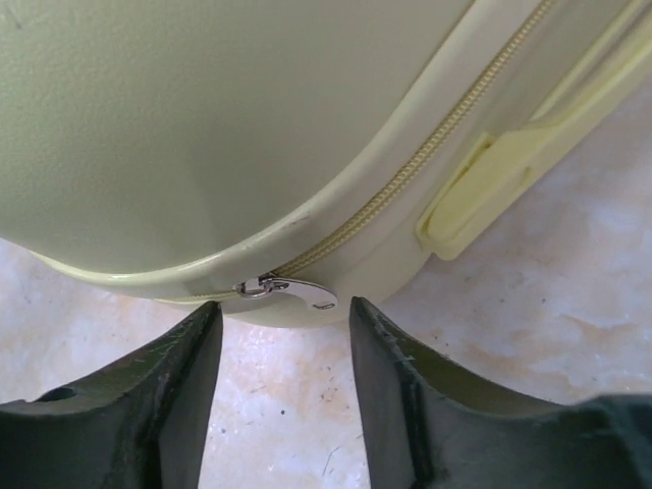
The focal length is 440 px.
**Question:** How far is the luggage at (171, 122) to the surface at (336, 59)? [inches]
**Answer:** 1.5 in.

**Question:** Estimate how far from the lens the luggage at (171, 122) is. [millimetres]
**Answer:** 92 mm.

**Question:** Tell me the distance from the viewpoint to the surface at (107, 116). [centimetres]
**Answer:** 8.8 cm.

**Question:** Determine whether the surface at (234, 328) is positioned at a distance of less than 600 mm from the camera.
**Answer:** Yes.

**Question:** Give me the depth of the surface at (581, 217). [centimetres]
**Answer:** 22.1 cm.

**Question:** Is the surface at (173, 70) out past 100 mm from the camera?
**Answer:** No.

